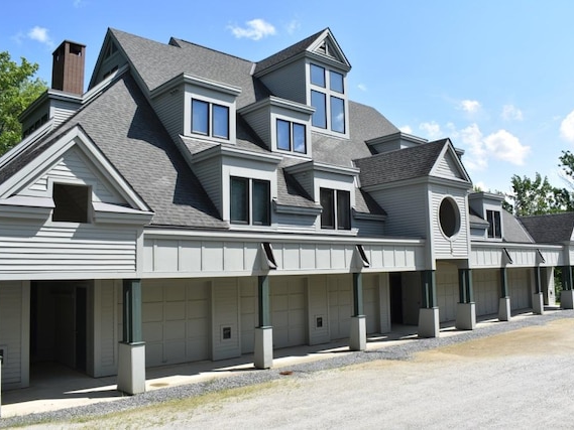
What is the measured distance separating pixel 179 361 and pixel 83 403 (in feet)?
16.4

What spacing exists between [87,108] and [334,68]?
1361cm

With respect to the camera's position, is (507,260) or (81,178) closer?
(81,178)

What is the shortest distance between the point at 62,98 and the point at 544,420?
63.5 ft

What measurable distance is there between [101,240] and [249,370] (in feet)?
20.8

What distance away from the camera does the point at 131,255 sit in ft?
46.1

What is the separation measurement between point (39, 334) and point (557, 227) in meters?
34.2

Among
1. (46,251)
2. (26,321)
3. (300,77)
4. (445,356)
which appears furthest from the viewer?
(300,77)

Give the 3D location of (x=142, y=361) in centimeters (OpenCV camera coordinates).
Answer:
(-382, 387, 1379)

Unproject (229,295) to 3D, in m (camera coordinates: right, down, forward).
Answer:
(-2.07, 2.91, 18.74)

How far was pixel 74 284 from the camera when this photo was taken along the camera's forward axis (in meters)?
17.3

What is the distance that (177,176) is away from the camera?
1868cm

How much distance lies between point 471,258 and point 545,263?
399 inches

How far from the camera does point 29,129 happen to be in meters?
22.8

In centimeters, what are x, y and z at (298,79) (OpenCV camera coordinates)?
(56, -691, 2629)

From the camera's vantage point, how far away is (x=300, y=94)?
26024mm

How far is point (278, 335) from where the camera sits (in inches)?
814

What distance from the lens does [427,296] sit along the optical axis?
2320 cm

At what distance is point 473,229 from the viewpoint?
3101 cm

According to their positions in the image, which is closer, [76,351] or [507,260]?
[76,351]

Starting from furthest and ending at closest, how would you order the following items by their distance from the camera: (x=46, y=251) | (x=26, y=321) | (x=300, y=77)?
1. (x=300, y=77)
2. (x=26, y=321)
3. (x=46, y=251)

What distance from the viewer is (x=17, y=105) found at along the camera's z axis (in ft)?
130

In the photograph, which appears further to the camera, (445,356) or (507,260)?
(507,260)
